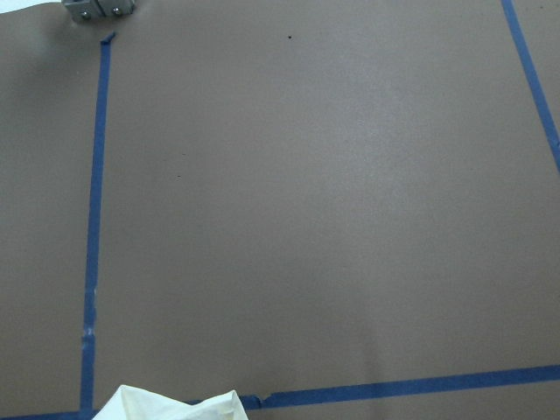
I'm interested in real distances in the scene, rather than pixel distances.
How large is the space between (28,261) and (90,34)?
23.7cm

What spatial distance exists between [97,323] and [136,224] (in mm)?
84

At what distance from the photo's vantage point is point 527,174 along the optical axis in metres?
0.336

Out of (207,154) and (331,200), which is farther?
(207,154)

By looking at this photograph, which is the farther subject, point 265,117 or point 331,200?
point 265,117

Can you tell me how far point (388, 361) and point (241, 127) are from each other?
0.230 metres

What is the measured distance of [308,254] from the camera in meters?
0.325

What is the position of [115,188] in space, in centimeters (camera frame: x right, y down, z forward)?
(-14.6, -1.8, 35.6)

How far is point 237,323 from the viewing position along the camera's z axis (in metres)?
0.311

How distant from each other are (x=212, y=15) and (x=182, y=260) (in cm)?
25.5

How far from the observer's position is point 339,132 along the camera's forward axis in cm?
36.0

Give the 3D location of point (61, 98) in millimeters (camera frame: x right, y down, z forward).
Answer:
(-213, -107, 392)

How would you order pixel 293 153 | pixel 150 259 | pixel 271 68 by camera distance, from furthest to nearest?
pixel 271 68 > pixel 293 153 > pixel 150 259

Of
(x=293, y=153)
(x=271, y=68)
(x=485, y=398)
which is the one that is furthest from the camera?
(x=271, y=68)

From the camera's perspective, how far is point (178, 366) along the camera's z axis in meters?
0.303

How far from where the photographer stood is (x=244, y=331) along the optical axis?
1.012 ft

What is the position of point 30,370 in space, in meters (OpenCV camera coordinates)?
(-0.192, 0.124, 0.308)

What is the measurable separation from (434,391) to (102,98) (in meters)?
0.380

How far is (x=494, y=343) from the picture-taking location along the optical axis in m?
0.294

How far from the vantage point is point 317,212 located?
337 millimetres

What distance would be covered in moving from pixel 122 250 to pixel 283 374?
6.45 inches

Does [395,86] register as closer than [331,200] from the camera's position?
No

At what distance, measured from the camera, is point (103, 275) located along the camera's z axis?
330 millimetres
